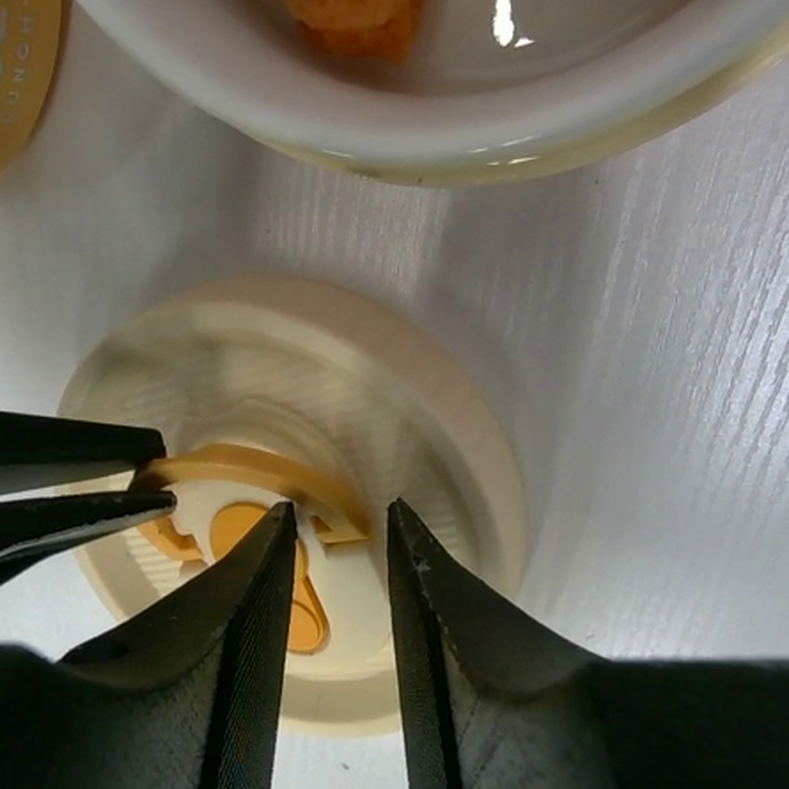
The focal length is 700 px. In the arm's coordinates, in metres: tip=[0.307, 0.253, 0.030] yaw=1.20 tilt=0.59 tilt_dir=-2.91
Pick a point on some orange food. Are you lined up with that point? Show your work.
Orange food: at (346, 20)
Spot straight below the gripper: (338, 511)
Gap right in the image ~ 0.009 m
Gap up in the image ~ 0.089 m
Image right, in the arm's axes = (cos(yaw), sin(yaw)) = (cos(1.20), sin(1.20)) = (0.362, 0.932)
Image up, in the arm's axes = (-sin(yaw), cos(yaw)) = (-0.932, 0.362)
Move = gap right * image right + gap up * image up = 0.009 * (0.362, 0.932) + 0.089 * (-0.932, 0.362) = (-0.080, 0.041) m
New position = tip + move = (0.307, 0.253) + (-0.080, 0.041) = (0.227, 0.294) m
Length of the move = sqrt((-0.080)**2 + 0.041**2) = 0.090 m
Lined up (within 0.02 m)? 0.090 >= 0.02, so no
